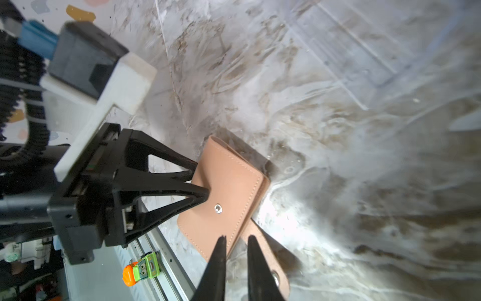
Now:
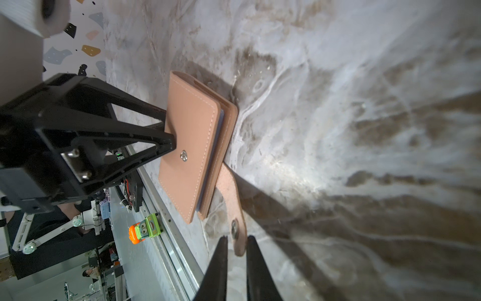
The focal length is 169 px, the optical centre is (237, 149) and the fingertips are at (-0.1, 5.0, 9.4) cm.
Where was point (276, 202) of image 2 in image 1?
[299, 258]
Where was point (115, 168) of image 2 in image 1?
[155, 219]
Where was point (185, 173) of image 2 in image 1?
[217, 223]
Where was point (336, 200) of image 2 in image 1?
[347, 261]
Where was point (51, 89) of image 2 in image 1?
[109, 145]
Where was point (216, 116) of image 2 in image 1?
[260, 183]
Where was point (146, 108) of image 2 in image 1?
[182, 160]
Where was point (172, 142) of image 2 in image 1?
[207, 195]
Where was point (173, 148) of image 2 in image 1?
[205, 200]
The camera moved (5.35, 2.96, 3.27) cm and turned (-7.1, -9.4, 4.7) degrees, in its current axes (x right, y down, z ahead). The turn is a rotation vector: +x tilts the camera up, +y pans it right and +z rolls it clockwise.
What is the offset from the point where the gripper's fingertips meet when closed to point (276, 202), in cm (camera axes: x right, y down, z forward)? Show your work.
Same point in image 1: (299, 258)
Lens distortion: small
Corrected for the turn = (299, 258) rotated by (7.1, 9.4, -4.7) degrees = (335, 231)
Parallax in x = 335 − 276 = 59 px
Pixels from centre = 335 − 237 = 98 px
Depth = (focal length × move right − pixels from centre × move ahead) ÷ parallax = (169 × 5.35 − 98 × 3.27) ÷ 59 = (904.15 − 320.46) ÷ 59 = 583.69 ÷ 59 = 9.9 cm
Right of the camera ≈ 2.3 cm
Down from the camera ≈ 2.9 cm
From the fingertips = (right, down, depth) − fingertips = (2.3, 2.9, 9.9) − (-0.1, 5.0, 9.4) = (2.4, -2.1, 0.5) cm
Would closing now pinch that exact spot? maybe
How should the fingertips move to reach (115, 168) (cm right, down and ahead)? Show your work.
Same point in image 1: (155, 219)
Lens distortion: small
Corrected for the turn = (155, 219) rotated by (7.1, 9.4, -4.7) degrees = (194, 197)
Parallax in x = 194 − 115 = 79 px
Pixels from centre = 194 − 237 = -43 px
Depth = (focal length × move right − pixels from centre × move ahead) ÷ parallax = (169 × 5.35 − (-43) × 3.27) ÷ 79 = (904.15 − (-140.61)) ÷ 79 = 1044.76 ÷ 79 = 13.2 cm
Right of the camera = (x − centre x) × depth ÷ focal length = (115 − 237) × 13.2 ÷ 169 = -9.5 cm
Down from the camera = (y − centre y) × depth ÷ focal length = (168 − 149) × 13.2 ÷ 169 = 1.5 cm
From the fingertips = (right, down, depth) − fingertips = (-9.5, 1.5, 13.2) − (-0.1, 5.0, 9.4) = (-9.4, -3.5, 3.8) cm
Would closing now pinch that exact spot? no
